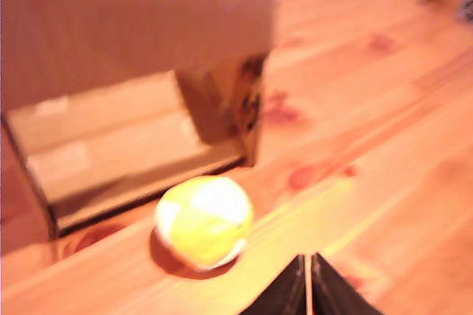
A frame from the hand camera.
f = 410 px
**Question:** Estimate the footbag seen at [205, 222]'s real width, not how big it looks in the image.
**Answer:** About 0.053 meters

**Question:** How far off is the footbag seen at [205, 222] from whoever took this picture?
**Answer:** About 0.221 meters

